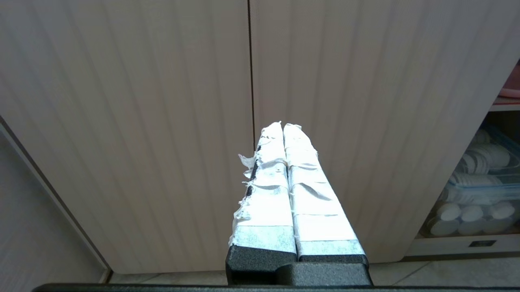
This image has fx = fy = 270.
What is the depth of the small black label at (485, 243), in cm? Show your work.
True span ≈ 6.7 cm
Edge pixels: (470, 244), (494, 243)
Apparent span = √((494 − 470)² + (244 − 243)²) = 24 px
Depth = focal length × true span ÷ apparent span = 270 × 6.7 ÷ 24 = 75.4 cm
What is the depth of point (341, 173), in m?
0.55
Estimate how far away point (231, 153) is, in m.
0.50
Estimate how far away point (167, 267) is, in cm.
75.8
